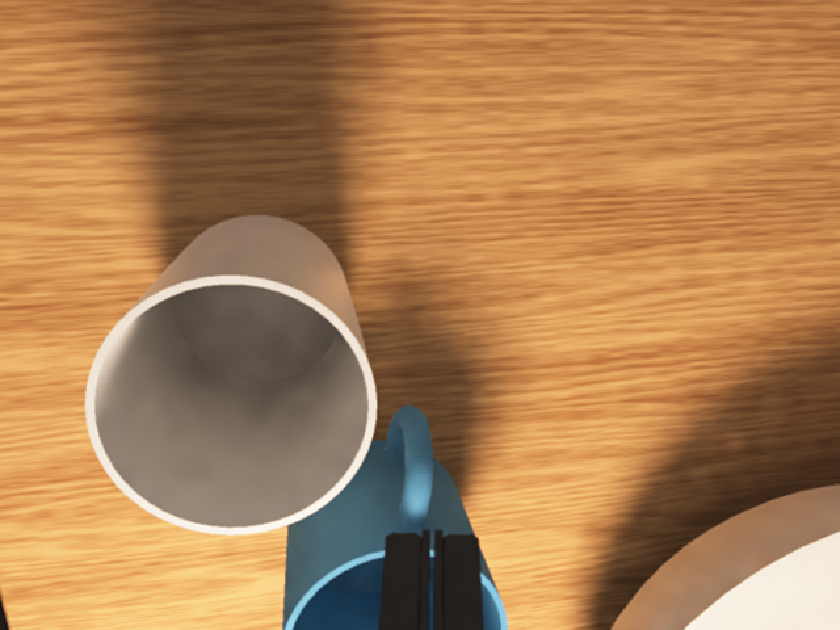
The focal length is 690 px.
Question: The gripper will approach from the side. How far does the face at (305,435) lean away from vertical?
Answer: 1°

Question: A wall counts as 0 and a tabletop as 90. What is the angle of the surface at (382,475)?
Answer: 0°

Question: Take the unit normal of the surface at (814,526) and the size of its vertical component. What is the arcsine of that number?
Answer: 2°

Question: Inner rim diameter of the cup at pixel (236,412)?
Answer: 6.9 cm

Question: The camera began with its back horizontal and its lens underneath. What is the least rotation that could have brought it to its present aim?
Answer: 19°

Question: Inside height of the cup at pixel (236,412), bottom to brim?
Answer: 10.1 cm

